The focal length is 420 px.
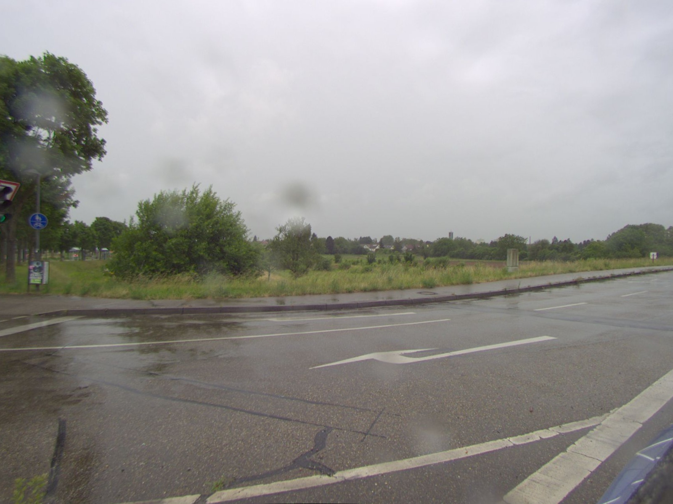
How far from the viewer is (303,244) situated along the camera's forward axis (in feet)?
159

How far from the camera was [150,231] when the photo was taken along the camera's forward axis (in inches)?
882

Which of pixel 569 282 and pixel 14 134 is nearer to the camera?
pixel 14 134

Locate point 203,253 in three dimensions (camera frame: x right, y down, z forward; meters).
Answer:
(-6.63, 0.07, 20.42)

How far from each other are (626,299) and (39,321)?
53.2 ft

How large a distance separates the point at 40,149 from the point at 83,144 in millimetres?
2757

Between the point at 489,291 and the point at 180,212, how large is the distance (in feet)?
52.0

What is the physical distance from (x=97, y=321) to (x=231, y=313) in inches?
125

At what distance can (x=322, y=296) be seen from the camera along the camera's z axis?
1365 centimetres

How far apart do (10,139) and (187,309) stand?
11.1 m

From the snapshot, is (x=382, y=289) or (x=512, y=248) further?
(x=512, y=248)

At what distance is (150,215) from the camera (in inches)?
861

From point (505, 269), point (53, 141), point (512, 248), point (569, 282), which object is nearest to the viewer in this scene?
point (53, 141)

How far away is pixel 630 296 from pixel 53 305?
59.2ft

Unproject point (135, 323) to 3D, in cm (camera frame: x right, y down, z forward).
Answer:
(-451, 154, 912)

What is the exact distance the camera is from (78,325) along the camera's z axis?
887cm

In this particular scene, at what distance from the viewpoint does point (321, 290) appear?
564 inches

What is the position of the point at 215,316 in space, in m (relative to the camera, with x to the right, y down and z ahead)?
(-3.02, 1.55, 10.22)

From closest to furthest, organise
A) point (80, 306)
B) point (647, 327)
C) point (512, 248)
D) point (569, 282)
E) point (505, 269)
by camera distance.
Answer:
point (647, 327), point (80, 306), point (569, 282), point (505, 269), point (512, 248)

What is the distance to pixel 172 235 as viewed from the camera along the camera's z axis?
20.9 m

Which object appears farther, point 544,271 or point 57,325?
point 544,271

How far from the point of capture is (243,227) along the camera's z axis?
1013 inches

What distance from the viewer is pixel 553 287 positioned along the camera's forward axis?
1863 cm
